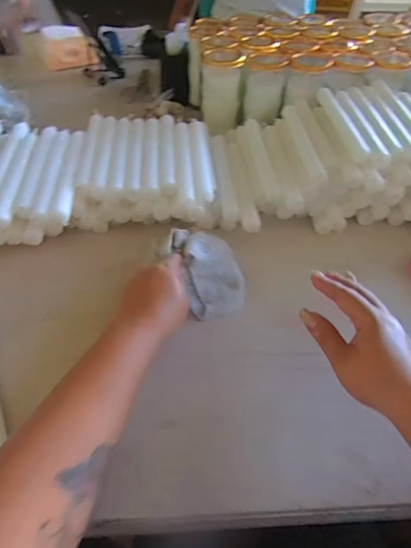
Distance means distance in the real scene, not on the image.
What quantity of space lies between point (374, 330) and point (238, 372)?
169 millimetres

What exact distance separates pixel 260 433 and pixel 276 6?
137.4cm

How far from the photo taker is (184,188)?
0.510 m

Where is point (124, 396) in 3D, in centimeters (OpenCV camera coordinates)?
(-6.8, 10.3, 32.8)

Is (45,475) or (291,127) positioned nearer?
(45,475)

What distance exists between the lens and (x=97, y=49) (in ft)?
2.971

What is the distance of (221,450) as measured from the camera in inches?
14.89

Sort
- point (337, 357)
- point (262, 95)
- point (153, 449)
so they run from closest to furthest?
point (337, 357) < point (153, 449) < point (262, 95)

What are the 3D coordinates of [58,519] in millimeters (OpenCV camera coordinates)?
(-95, 159, 255)

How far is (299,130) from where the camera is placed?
59.5 centimetres

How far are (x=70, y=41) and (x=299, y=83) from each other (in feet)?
2.022

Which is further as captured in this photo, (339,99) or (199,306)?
(339,99)

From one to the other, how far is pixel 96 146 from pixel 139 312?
1.068 feet

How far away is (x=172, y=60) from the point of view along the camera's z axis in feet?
2.690

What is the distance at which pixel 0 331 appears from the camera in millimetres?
445

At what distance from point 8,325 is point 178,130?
377 millimetres

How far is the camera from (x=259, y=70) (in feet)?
2.227

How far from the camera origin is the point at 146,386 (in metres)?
0.404

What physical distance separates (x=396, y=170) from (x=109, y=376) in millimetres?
440

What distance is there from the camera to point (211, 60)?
0.672m

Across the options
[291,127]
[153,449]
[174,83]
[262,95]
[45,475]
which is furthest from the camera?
[174,83]

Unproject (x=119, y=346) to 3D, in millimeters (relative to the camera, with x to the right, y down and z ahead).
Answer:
(-76, 64, 350)

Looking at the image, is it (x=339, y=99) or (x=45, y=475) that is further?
(x=339, y=99)
